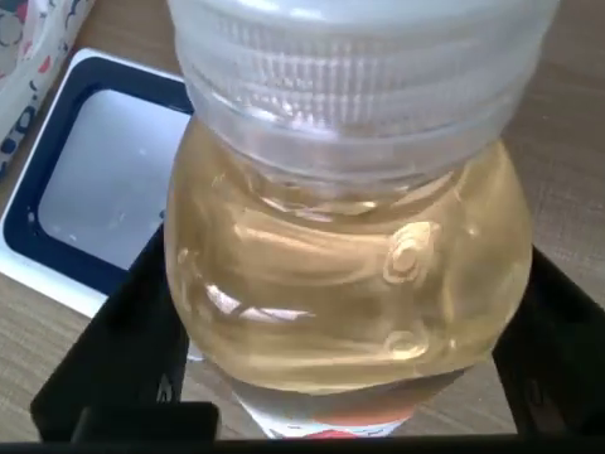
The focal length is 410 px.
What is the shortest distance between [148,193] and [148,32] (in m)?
0.167

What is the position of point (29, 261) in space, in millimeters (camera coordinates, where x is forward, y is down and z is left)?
(175, 15, 118)

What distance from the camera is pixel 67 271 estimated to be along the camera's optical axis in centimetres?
17.3

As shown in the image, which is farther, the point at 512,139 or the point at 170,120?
the point at 512,139

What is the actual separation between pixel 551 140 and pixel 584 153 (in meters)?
0.019

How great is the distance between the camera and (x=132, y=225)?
6.92 inches

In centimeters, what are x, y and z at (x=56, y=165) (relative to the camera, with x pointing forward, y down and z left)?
(18.7, -2.8, 11.4)

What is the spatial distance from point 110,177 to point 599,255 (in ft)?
0.812

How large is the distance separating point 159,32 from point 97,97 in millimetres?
120

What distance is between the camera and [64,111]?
0.189 meters

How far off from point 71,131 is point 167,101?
0.049 meters

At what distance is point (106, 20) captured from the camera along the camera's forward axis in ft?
0.945

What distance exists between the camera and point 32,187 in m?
0.182

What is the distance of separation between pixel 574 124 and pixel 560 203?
5.3 centimetres

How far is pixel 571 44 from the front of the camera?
0.262 meters

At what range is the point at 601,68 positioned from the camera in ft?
0.836

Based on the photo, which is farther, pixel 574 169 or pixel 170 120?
pixel 574 169

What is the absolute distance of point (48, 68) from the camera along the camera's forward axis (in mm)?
224

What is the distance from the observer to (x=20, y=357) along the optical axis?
0.713 ft

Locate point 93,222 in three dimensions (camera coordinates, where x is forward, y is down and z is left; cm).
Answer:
(17.8, -0.2, 9.1)

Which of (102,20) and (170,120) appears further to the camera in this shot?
(102,20)
